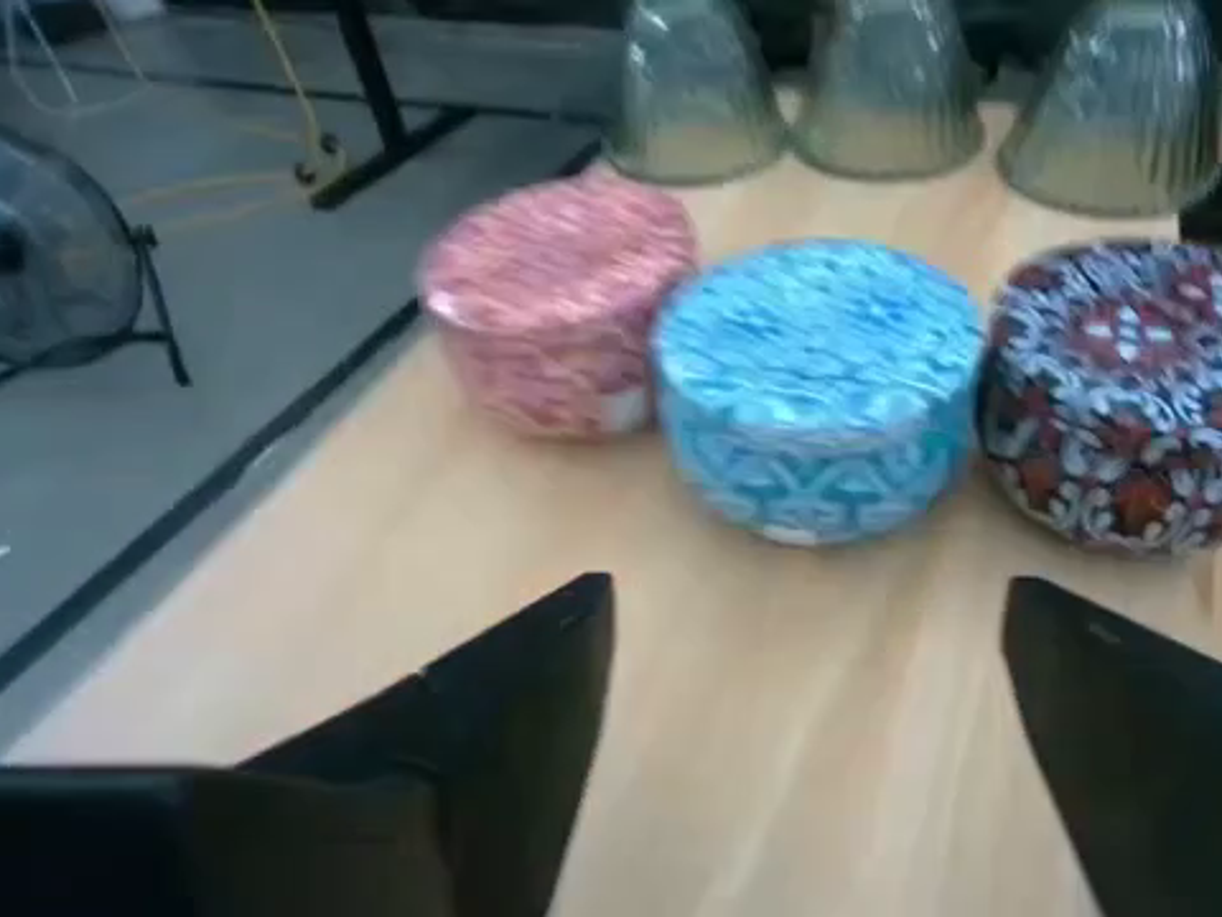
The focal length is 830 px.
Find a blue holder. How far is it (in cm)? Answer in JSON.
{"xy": [818, 383], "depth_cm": 14.8}
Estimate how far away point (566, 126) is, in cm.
280.4
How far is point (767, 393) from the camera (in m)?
0.147
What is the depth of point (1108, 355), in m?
0.143
